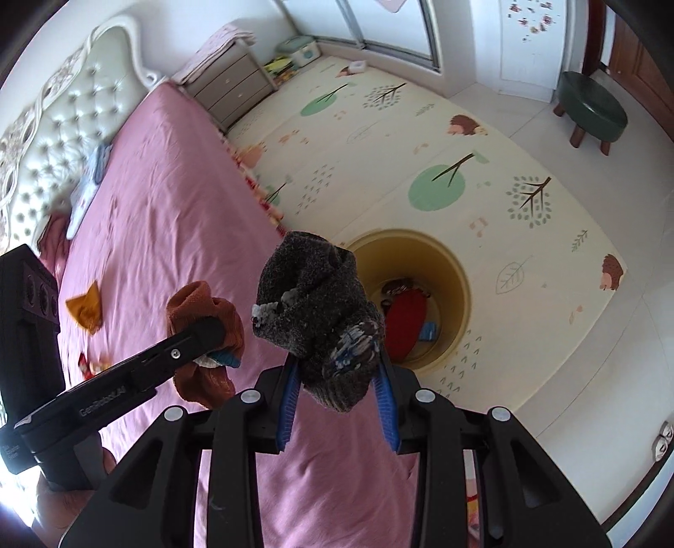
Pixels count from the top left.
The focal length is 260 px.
Looking at this photo, what's the depth of the point at [514, 253]?
a: 286cm
b: 63cm
c: 135cm
b

Looking at this photo, what's the depth of the point at [398, 463]?
a: 41cm
b: 63cm
c: 96cm
d: 27cm
d

Looking at this photo, what's the depth of the point at [467, 187]?
a: 16cm
b: 73cm
c: 34cm
d: 8cm
b

